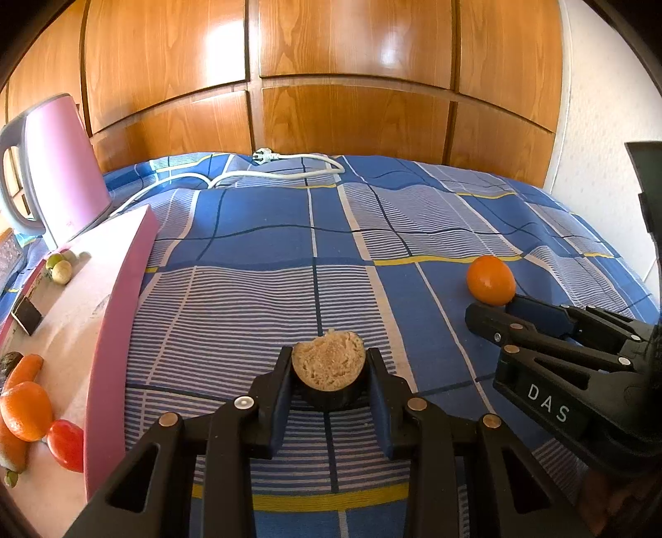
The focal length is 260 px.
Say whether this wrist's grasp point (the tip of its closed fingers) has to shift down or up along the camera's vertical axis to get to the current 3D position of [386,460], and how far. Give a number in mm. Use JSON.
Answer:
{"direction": "down", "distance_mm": 36}

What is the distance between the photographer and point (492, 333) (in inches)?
4.58

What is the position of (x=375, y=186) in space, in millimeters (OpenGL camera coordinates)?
(62, 132, -309)

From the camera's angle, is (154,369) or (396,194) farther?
(396,194)

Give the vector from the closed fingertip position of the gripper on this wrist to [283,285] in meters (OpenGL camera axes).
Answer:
(-0.030, 0.036, -0.040)

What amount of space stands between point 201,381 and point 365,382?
0.265ft

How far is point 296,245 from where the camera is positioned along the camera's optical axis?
0.21 meters

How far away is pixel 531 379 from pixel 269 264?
17.6 centimetres

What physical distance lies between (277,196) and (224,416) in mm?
244

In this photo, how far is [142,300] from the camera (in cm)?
15.1

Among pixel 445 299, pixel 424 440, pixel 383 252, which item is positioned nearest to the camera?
pixel 424 440

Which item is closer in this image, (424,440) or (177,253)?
(424,440)

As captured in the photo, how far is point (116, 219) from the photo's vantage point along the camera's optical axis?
0.19 m

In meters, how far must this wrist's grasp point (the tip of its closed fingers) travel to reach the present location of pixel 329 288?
0.05

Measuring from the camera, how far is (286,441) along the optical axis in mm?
92

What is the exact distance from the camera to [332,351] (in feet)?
0.35

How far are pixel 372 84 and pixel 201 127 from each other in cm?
32.0

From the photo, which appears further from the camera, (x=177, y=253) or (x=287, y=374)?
(x=177, y=253)

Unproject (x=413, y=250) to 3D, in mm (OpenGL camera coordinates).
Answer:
(72, 32, -206)

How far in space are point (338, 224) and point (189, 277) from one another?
0.458 ft

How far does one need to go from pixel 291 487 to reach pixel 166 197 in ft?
1.07

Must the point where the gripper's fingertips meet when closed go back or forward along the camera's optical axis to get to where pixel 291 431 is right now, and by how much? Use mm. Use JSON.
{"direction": "back", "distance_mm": 35}

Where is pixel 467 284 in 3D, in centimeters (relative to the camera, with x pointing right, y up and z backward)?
(10.4, 0.3, -17.0)

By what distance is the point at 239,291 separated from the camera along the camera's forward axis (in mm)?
164

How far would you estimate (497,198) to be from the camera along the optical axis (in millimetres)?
322

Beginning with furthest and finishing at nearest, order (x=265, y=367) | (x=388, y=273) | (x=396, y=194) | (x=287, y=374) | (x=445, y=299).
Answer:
(x=396, y=194) > (x=388, y=273) > (x=445, y=299) > (x=265, y=367) > (x=287, y=374)

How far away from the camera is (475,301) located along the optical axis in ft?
0.52
